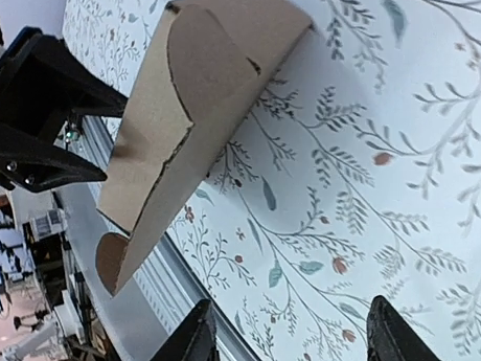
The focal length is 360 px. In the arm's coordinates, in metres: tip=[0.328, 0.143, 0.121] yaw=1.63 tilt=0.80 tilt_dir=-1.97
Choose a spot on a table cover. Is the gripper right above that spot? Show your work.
Table cover: at (424, 161)
Going straight down, the gripper lands at: (433, 210)
Error right in the image ~ -0.008 m
Error up in the image ~ 0.025 m
Image right, in the arm's axes = (cos(yaw), sin(yaw)) = (cos(1.63), sin(1.63)) = (-0.059, 0.998)
Image up, in the arm's axes = (-sin(yaw), cos(yaw)) = (-0.998, -0.059)
Move = error right * image right + error up * image up = -0.008 * (-0.059, 0.998) + 0.025 * (-0.998, -0.059) = (-0.024, -0.009) m
New position = tip + move = (0.328, 0.143) + (-0.024, -0.009) = (0.304, 0.134) m
Length of the move = sqrt((-0.024)**2 + (-0.009)**2) = 0.026 m
Lined up (within 0.02 m)? 0.026 >= 0.02, so no
